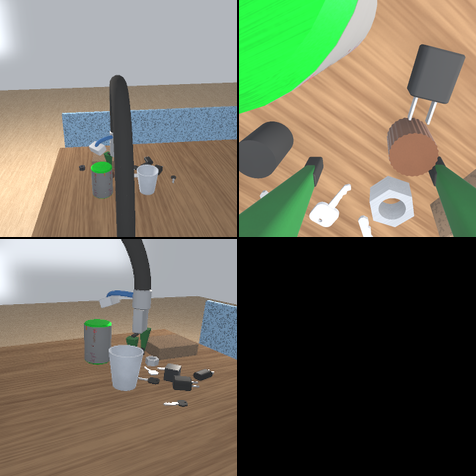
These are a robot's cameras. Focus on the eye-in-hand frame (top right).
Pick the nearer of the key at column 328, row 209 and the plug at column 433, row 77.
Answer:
Checking the key at column 328, row 209 against the plug at column 433, row 77, the one with less depth is the plug.
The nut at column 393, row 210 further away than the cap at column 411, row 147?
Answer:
Yes
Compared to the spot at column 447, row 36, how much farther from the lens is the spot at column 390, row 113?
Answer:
The additional distance from the camera to the spot at column 390, row 113, beyond the spot at column 447, row 36, is 0.8 inches.
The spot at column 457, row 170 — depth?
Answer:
Seen from the camera, the spot at column 457, row 170 lies at a depth of 6.6 inches.
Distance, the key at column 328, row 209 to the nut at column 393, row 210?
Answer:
The key at column 328, row 209 and the nut at column 393, row 210 are 2.2 inches apart.
